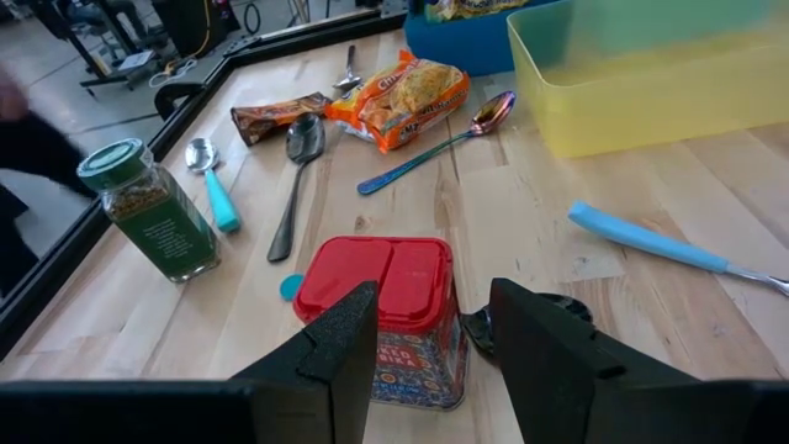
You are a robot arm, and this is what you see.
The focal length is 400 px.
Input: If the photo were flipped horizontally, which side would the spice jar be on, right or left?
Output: Right
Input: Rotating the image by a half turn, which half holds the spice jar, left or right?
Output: Right
